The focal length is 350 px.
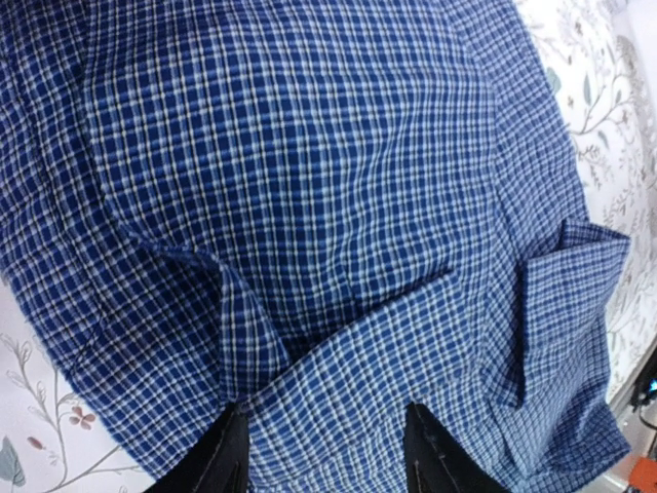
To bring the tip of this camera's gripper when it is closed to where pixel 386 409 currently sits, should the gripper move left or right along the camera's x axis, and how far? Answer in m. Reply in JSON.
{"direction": "right", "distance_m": 0.026}

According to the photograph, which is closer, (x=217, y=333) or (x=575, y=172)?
(x=217, y=333)

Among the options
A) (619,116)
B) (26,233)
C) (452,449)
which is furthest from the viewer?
(619,116)

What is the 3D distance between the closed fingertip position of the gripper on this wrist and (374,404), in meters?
0.046

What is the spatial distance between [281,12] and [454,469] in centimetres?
14.3

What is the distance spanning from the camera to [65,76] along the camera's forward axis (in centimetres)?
9.0

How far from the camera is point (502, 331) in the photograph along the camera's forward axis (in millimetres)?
175

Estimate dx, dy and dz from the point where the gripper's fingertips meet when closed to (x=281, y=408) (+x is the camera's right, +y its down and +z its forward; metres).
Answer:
(-0.016, 0.006, 0.019)

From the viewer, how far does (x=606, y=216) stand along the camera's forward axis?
230mm

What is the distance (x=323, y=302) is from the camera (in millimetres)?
128

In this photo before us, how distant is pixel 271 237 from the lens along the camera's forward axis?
0.382 feet

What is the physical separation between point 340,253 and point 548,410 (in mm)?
217

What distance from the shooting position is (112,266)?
4.14 inches

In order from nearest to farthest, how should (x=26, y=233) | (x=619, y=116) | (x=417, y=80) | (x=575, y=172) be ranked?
(x=26, y=233) < (x=417, y=80) < (x=575, y=172) < (x=619, y=116)

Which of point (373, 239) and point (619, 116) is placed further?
point (619, 116)

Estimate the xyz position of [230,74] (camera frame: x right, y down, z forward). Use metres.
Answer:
(-0.030, -0.052, 0.098)

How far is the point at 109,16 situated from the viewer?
0.088m

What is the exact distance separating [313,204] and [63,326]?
0.322 feet

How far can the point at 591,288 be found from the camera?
17.9cm

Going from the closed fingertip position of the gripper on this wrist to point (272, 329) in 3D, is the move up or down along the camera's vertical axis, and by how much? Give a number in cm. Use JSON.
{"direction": "up", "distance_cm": 2.2}

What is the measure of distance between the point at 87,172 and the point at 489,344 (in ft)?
0.657

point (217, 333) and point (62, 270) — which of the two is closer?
point (62, 270)

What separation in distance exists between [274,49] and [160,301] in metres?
0.095

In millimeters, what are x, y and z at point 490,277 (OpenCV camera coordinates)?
(84, 18, 165)

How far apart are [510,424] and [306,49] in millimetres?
240

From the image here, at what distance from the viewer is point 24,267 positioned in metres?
0.089

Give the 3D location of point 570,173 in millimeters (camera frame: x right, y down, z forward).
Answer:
(159, -45, 187)
